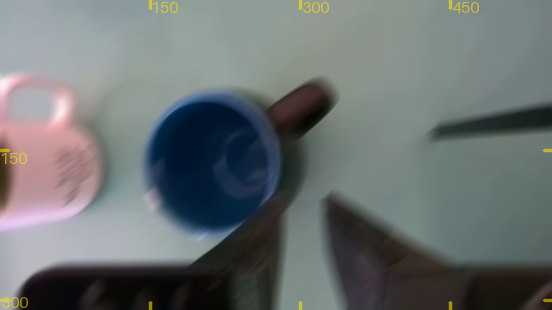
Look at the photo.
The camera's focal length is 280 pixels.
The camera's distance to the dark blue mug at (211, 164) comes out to 22 cm.
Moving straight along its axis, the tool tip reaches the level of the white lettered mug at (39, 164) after 11 cm.
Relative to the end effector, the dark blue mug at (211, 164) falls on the left.
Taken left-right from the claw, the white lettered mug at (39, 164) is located 20 cm left.
